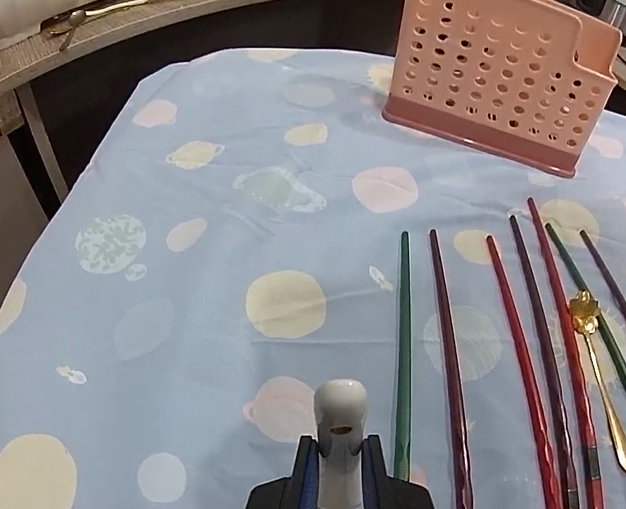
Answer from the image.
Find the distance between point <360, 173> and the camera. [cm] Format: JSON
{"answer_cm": 32.1}
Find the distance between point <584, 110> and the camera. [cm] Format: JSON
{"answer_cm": 30.4}
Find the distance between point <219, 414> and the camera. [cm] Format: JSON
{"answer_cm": 20.2}
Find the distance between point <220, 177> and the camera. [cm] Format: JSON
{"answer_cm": 31.4}
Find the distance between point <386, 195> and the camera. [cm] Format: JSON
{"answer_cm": 30.7}
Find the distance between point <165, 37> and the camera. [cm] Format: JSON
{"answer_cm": 51.4}
